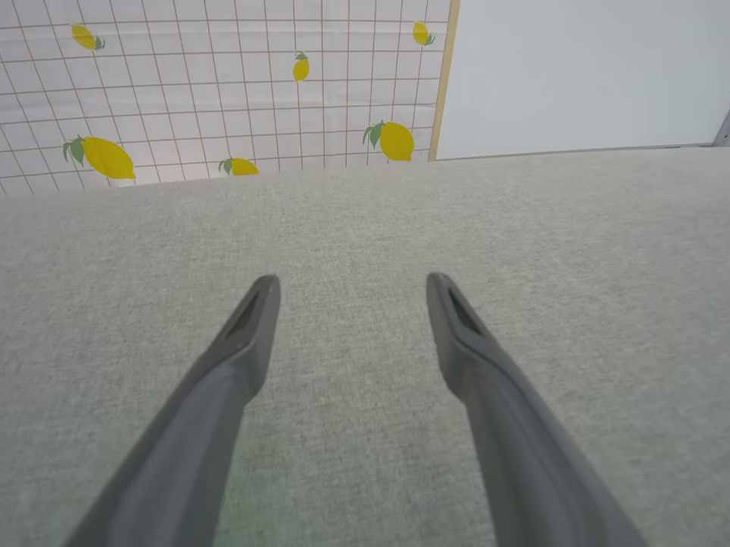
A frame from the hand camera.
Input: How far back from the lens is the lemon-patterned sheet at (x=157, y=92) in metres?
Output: I'd estimate 0.621 meters.
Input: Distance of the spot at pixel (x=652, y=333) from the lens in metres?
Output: Around 0.156 meters.
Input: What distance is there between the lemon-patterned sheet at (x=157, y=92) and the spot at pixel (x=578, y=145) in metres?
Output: I get 1.172 meters.
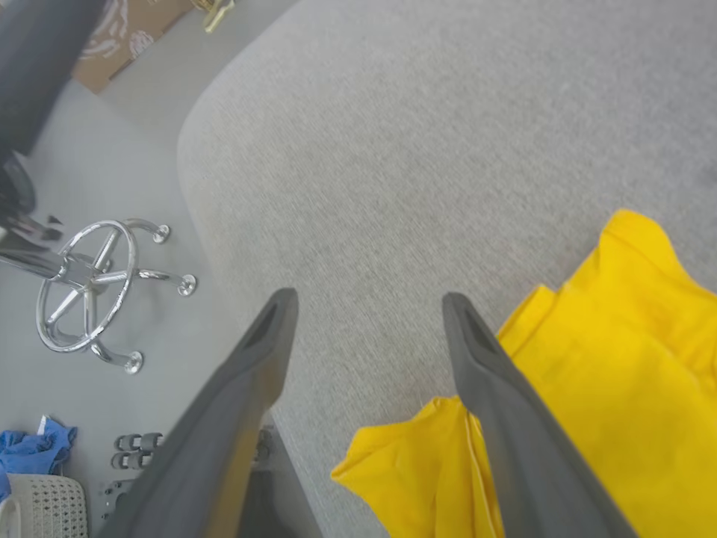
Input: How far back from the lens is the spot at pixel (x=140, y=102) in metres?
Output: I'd estimate 1.210 meters.
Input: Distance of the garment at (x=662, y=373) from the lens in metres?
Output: Around 0.112 meters.
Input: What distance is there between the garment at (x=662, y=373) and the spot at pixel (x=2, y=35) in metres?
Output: I get 0.225 meters.
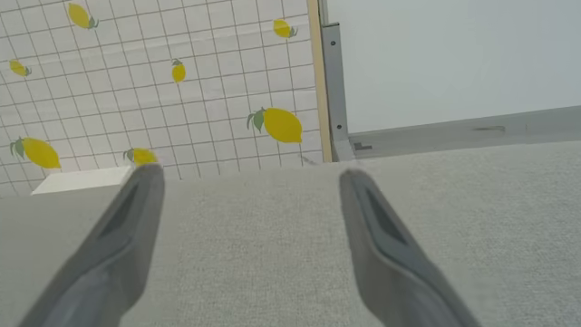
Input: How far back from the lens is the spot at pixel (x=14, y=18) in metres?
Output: I'd estimate 0.847 meters.
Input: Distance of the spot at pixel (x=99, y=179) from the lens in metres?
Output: Around 0.973 meters.
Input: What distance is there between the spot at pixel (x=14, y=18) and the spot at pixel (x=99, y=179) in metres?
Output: I get 0.389 meters.
